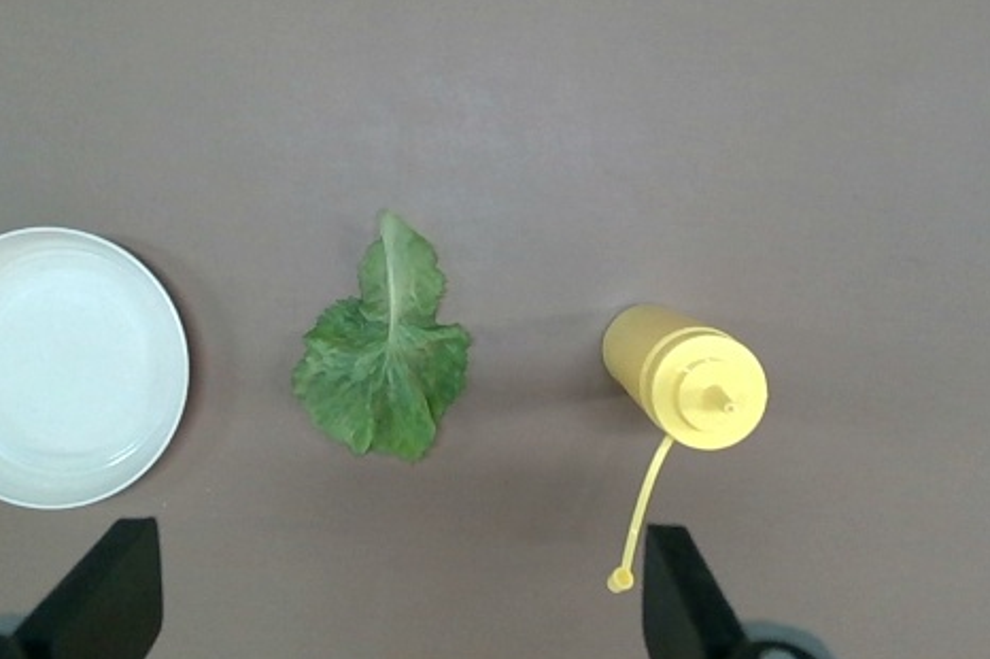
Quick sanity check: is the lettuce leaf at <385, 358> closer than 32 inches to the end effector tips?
Yep
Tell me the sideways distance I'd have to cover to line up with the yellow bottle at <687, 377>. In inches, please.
I'd say 5.1 inches right.
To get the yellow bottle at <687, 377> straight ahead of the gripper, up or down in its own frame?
You'd move down.
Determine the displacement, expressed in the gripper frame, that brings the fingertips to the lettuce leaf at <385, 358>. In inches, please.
Shift 1.6 inches left, 2.6 inches down and 16.1 inches forward.
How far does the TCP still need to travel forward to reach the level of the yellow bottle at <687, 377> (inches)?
Roughly 10.1 inches.
